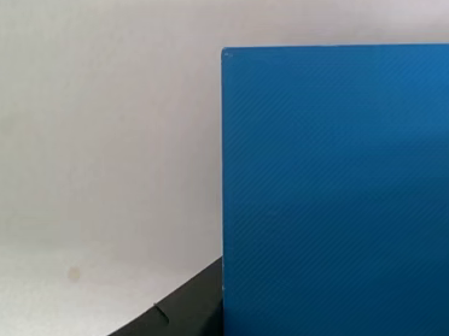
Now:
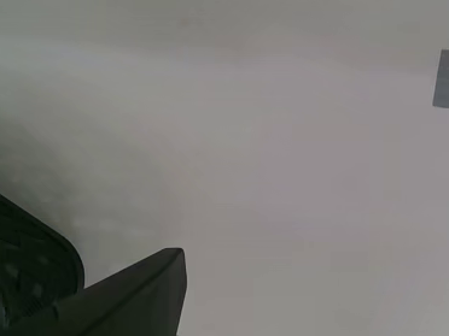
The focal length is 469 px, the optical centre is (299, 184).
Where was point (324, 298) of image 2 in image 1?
out of view
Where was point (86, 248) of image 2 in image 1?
out of view
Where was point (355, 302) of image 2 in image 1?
out of view
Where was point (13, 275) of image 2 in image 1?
out of view
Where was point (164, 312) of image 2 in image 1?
on the gripper
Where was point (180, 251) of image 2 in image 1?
on the gripper
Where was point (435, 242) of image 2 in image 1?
out of view
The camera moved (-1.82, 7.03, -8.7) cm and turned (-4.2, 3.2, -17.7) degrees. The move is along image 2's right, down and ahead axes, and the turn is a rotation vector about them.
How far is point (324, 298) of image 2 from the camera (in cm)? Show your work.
Same point in image 1: out of view, so can't triangulate
Depth ≈ 21.4 cm
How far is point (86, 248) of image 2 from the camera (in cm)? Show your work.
Same point in image 1: out of view, so can't triangulate
Depth ≈ 22.5 cm
